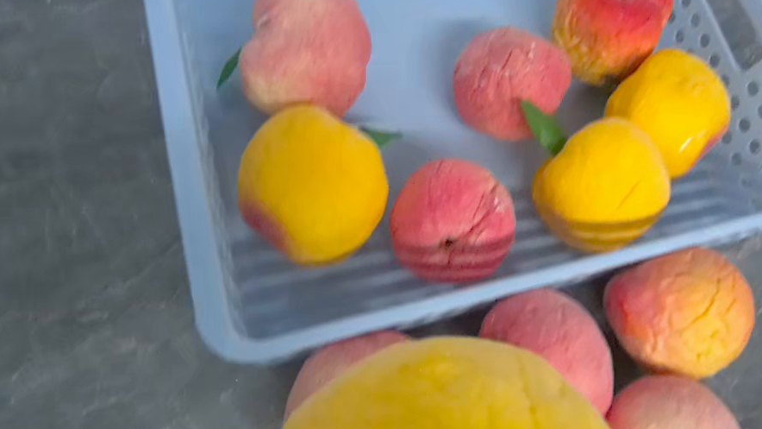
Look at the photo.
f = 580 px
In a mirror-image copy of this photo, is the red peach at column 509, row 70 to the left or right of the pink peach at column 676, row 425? right
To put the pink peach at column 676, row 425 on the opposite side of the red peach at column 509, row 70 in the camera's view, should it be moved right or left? left
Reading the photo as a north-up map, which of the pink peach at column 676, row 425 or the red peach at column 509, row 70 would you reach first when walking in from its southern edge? the pink peach
